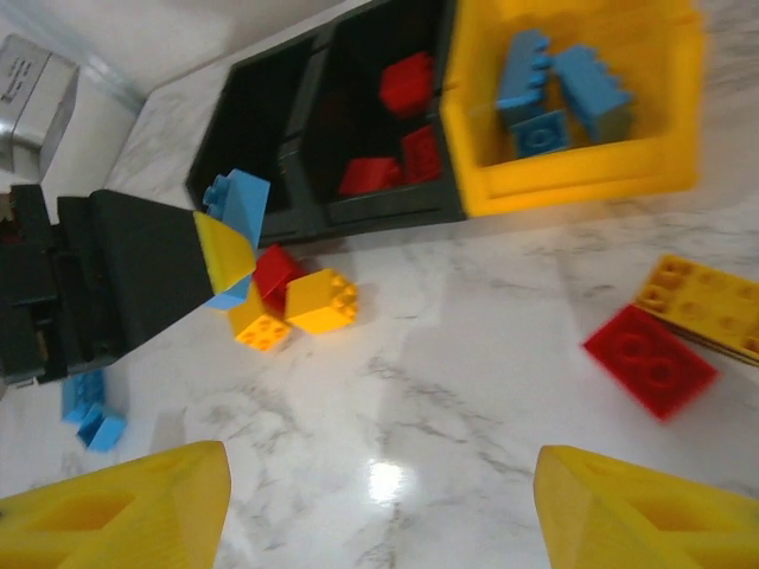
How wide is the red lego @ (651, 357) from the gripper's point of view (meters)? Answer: 0.033 meters
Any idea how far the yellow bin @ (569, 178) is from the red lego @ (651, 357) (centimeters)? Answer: 10.4 centimeters
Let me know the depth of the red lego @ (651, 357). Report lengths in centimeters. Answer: 21.4 centimeters
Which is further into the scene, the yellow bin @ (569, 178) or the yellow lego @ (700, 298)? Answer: the yellow bin
